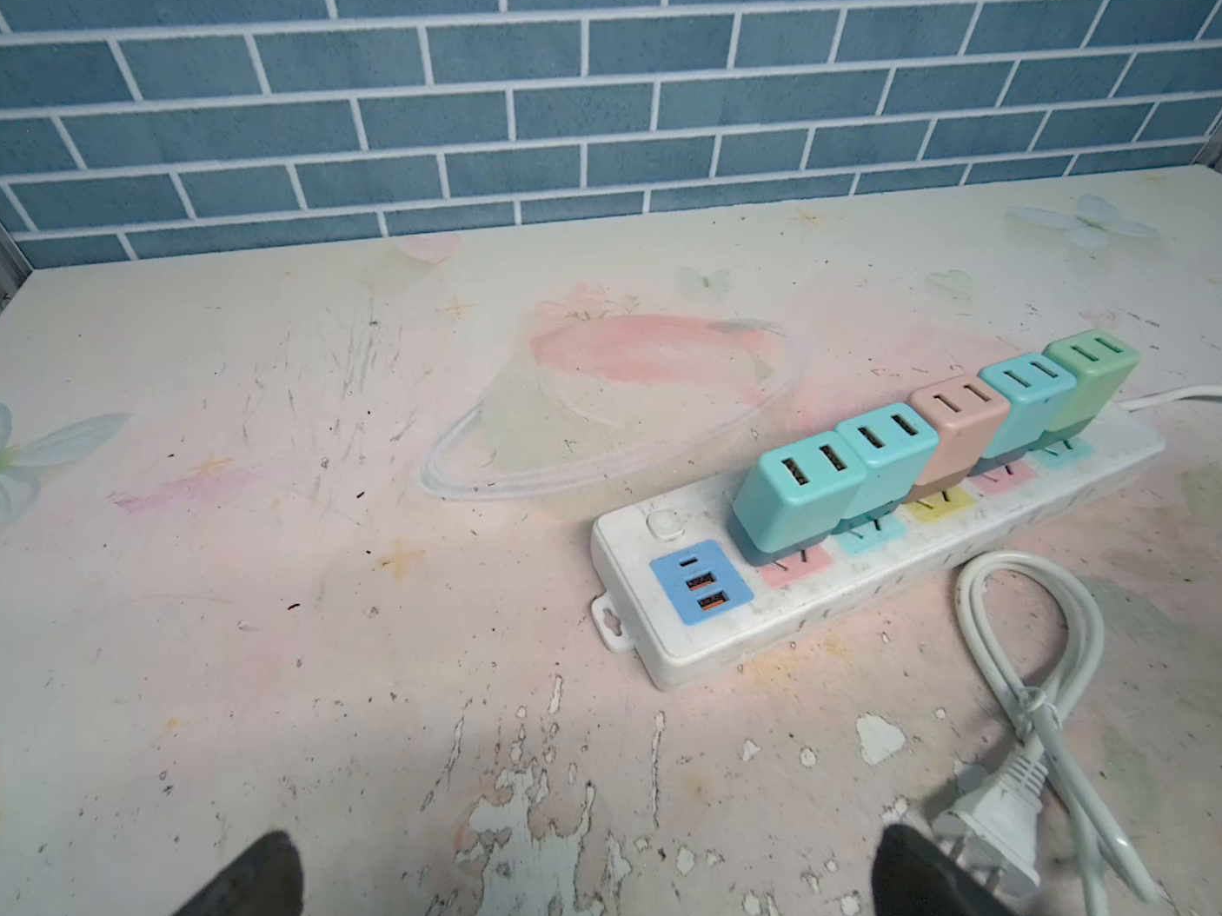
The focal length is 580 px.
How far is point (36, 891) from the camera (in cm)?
21.3
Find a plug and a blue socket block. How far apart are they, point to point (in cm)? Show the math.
Plug: pixel (989, 826), depth ≈ 21.1 cm
Blue socket block: pixel (705, 587), depth ≈ 25.4 cm
Gap in the image plane ≈ 12.1 cm
Depth gap = 25.4 − 21.1 = 4.3 cm
Distance = √(gap in the image plane² + depth gap²) = √(12.1² + 4.3²) = 12.8 cm
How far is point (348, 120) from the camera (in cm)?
48.3
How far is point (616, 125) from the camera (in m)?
0.522
